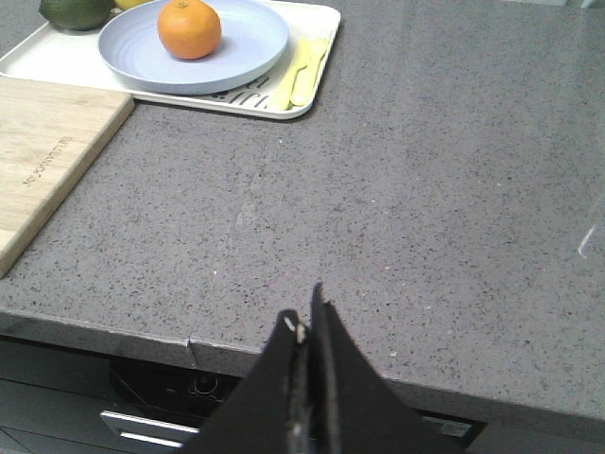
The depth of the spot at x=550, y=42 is 61.6 cm.
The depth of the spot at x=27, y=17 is 64.9 cm.
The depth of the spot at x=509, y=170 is 44.3 cm.
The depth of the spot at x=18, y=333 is 35.6 cm.
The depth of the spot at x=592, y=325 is 33.2 cm.
